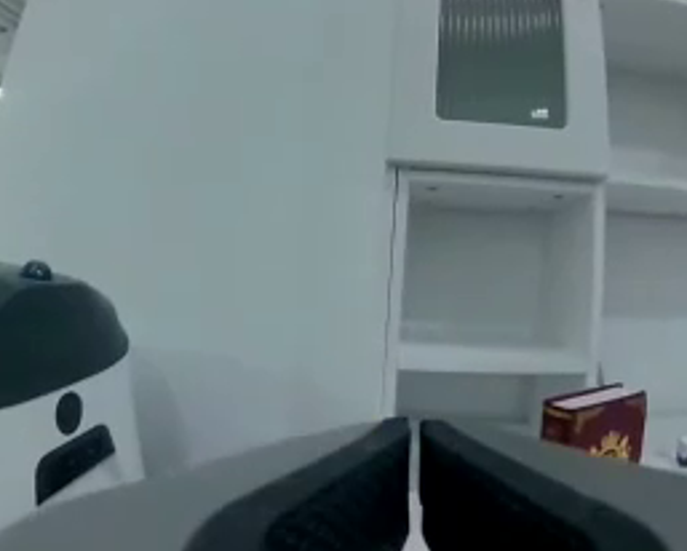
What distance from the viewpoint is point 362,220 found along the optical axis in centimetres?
78.2

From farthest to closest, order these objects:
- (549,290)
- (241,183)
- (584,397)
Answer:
(241,183), (549,290), (584,397)

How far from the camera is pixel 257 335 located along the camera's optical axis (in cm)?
83.1

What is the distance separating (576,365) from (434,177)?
321mm

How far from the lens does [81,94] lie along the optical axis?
90.3 centimetres

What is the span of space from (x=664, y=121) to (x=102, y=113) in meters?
1.294

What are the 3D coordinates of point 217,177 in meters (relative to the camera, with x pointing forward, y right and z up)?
(0.834, -0.268, 0.201)

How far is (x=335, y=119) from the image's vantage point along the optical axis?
0.783 metres

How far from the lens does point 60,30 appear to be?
92.1 cm

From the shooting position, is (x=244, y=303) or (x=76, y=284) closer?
(x=76, y=284)

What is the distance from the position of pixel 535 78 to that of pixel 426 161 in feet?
0.642

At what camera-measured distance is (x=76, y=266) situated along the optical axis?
914 mm

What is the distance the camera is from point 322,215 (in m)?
0.796

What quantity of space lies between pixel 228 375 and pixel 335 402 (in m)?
0.229

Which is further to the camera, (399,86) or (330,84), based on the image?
(330,84)

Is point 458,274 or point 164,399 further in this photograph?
point 164,399

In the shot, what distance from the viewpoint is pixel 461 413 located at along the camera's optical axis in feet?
2.456

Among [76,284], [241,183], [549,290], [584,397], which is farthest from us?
[241,183]

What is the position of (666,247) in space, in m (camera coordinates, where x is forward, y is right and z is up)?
(0.670, 0.660, 0.042)

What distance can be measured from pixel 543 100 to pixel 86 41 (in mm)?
1121

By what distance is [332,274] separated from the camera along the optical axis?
0.797 m

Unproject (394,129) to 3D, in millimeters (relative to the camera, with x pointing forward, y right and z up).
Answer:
(494, 63, 187)

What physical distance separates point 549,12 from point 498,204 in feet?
1.070
